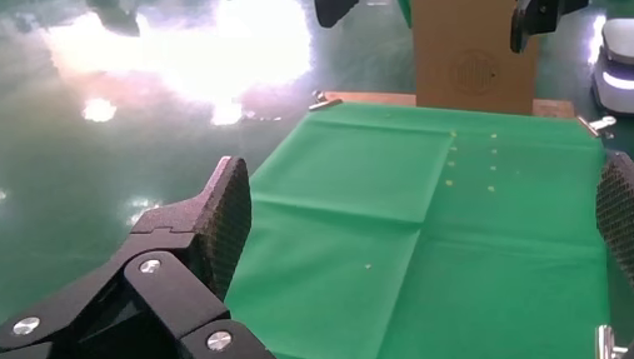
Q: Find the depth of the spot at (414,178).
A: around 94.5 centimeters
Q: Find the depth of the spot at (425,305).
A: around 72.0 centimeters
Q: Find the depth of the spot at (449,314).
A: around 70.5 centimeters
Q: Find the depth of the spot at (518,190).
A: around 90.1 centimeters
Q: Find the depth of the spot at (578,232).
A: around 80.9 centimeters
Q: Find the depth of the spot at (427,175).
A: around 94.8 centimeters
